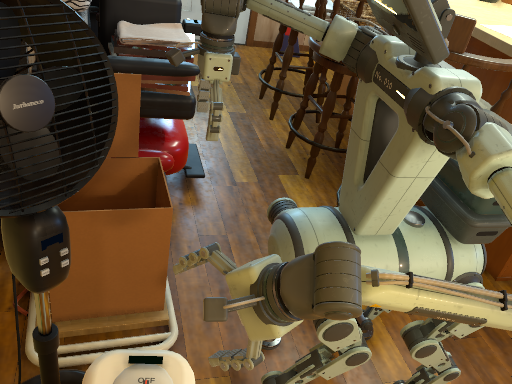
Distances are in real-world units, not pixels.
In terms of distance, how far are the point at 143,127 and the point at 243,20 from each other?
94.16 inches

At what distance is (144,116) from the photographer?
1.88 metres

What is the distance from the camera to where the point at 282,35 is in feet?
9.87

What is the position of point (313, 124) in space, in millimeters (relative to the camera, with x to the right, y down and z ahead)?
(368, -432, 3087)

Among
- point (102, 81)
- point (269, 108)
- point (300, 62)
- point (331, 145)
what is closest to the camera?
point (102, 81)

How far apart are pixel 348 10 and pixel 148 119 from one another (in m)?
1.11

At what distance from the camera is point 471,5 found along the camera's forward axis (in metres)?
2.30

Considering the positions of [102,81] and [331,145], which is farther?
[331,145]

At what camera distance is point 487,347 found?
1734 millimetres

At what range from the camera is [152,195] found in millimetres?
1649

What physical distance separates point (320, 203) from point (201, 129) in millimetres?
866

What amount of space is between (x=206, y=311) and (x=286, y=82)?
3.31 metres

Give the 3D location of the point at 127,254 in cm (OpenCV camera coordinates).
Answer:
(-37.6, 18.3, 141.0)

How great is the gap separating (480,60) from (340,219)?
0.69 meters

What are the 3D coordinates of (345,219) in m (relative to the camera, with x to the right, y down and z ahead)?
(0.218, 0.067, 1.173)

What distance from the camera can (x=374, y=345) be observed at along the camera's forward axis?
65.09 inches

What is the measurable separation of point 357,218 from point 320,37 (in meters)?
0.44

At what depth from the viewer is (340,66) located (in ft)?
7.26

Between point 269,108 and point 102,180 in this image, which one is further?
point 269,108

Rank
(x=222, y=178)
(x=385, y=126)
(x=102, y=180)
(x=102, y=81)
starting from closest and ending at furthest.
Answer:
(x=102, y=81) → (x=385, y=126) → (x=102, y=180) → (x=222, y=178)

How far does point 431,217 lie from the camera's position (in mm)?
1246

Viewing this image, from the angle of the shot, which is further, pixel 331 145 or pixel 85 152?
pixel 331 145

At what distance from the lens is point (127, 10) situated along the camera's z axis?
1895 mm
